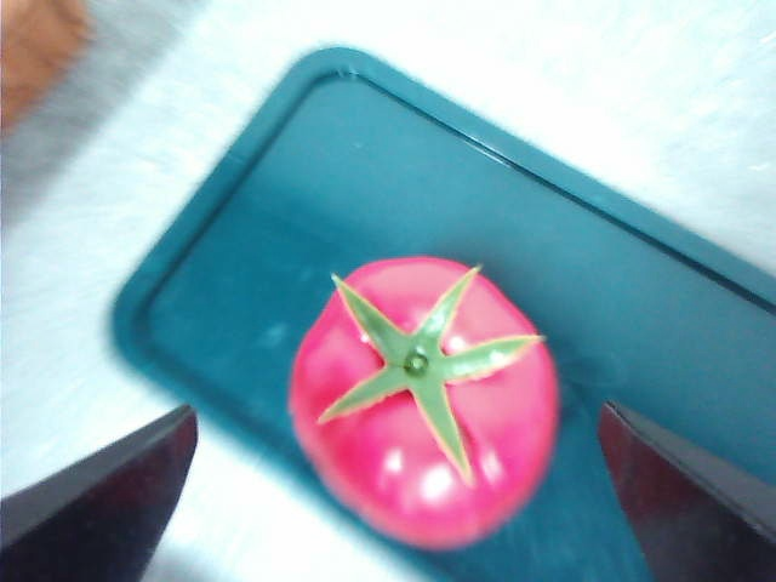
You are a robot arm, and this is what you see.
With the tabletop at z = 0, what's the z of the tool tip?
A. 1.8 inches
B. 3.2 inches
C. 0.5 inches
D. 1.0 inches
B. 3.2 inches
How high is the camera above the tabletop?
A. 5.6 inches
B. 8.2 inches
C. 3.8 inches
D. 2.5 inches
B. 8.2 inches
